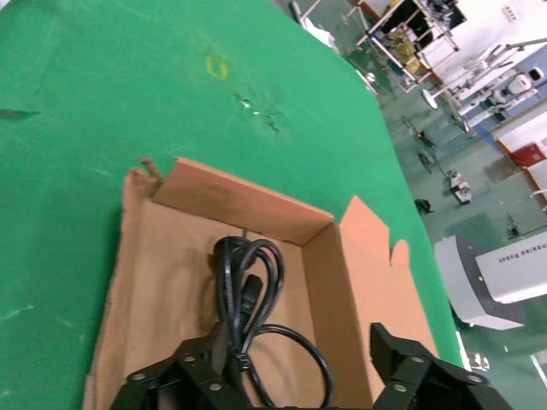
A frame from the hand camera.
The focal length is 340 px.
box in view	yes
